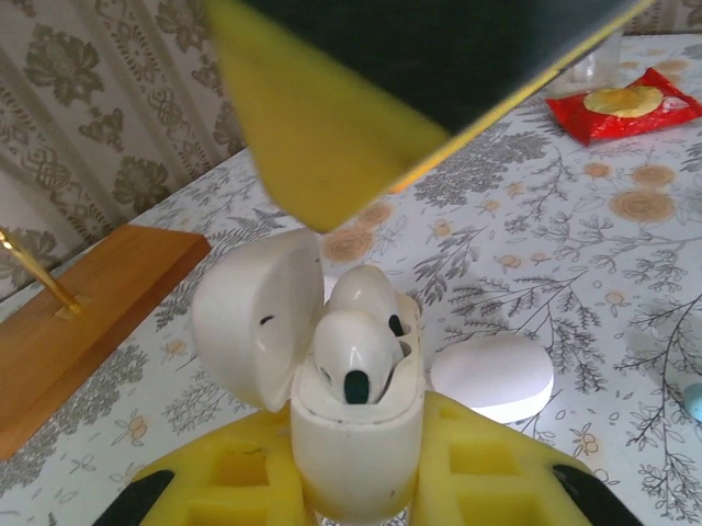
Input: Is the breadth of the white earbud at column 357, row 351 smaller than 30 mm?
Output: yes
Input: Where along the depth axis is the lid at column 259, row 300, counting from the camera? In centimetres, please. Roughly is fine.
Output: 6 cm
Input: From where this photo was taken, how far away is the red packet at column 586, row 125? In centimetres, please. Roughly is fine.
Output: 38 cm
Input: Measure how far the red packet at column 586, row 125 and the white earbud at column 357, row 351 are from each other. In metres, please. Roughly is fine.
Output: 0.40 m
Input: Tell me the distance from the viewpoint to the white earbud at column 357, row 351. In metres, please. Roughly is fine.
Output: 0.06 m
